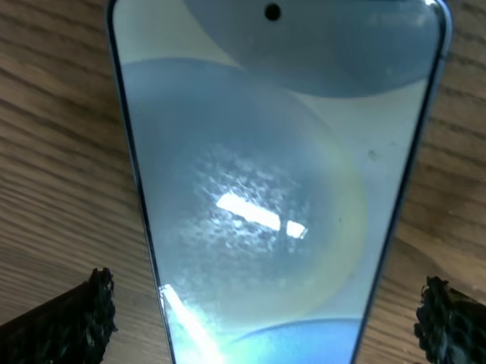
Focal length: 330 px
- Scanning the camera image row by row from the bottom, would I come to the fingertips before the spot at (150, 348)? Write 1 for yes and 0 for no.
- 0.
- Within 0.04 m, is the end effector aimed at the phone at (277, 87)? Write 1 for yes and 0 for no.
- 0
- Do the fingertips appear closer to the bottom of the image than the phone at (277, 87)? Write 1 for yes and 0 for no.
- 1.
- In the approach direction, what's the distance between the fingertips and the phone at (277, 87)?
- 9 mm.
